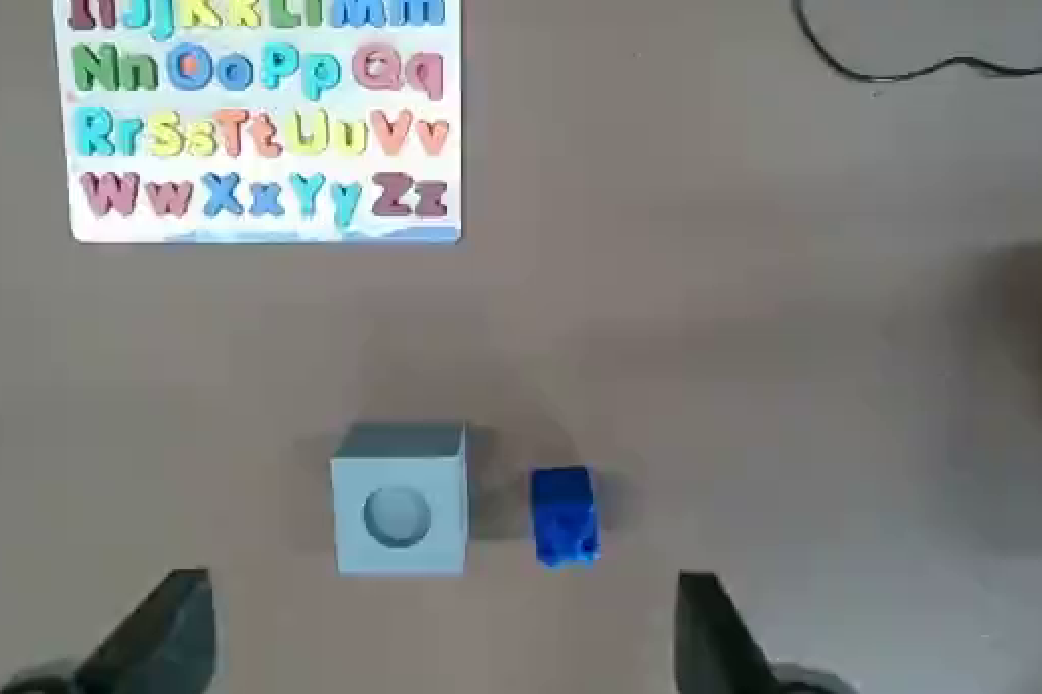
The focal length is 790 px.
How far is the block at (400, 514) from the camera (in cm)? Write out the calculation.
Real span ≈ 11.2 cm
Endpoints: (400, 423), (400, 573)
Span in pixels = 573 − 423 = 150 px
Depth = focal length × real span ÷ span in pixels = 790 × 11.2 ÷ 150 = 59.0 cm
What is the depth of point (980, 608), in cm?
63.6
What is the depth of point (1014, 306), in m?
0.59
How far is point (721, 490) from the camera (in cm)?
62.6
